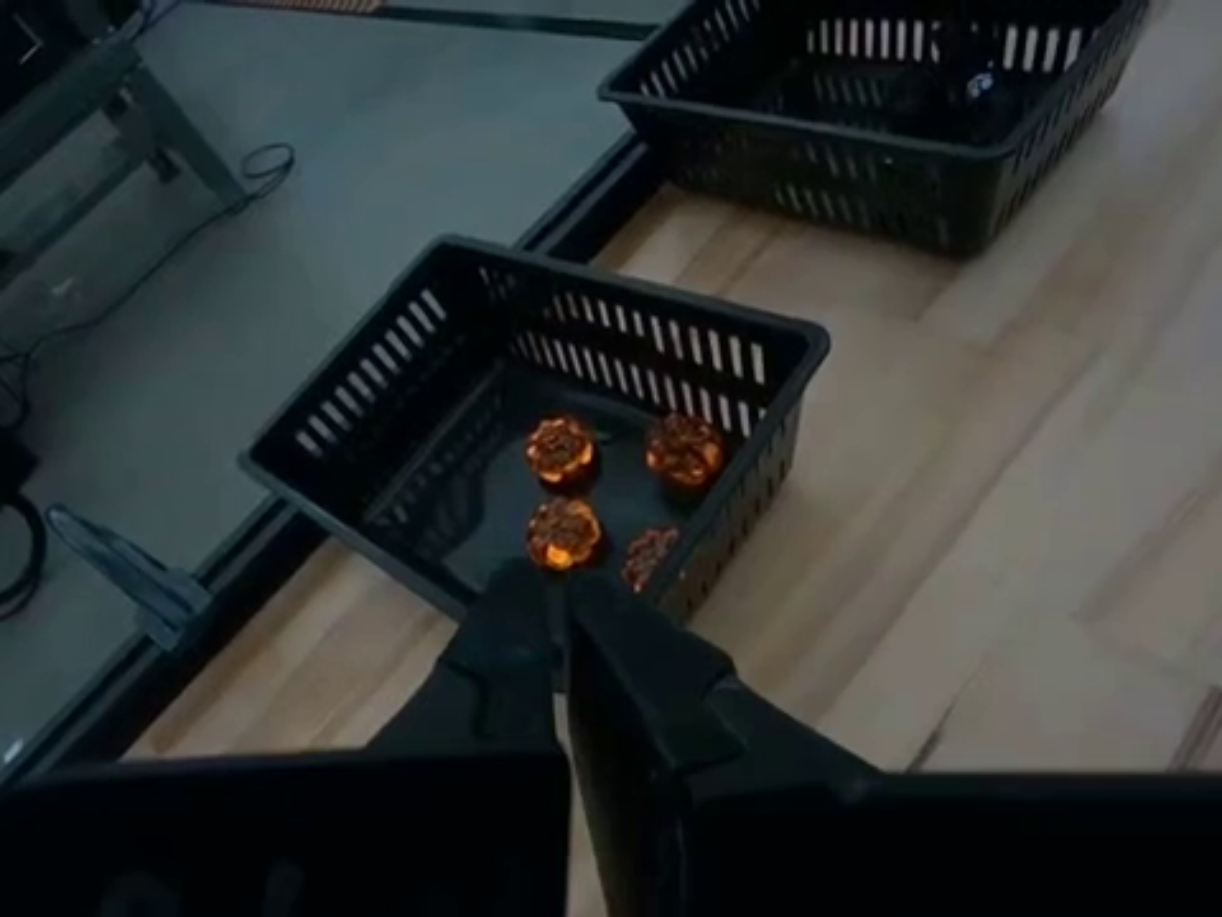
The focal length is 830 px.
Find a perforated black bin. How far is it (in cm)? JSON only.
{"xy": [892, 100], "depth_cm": 31.9}
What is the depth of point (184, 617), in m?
0.277
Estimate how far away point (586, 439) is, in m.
0.274
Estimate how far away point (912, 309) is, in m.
0.264
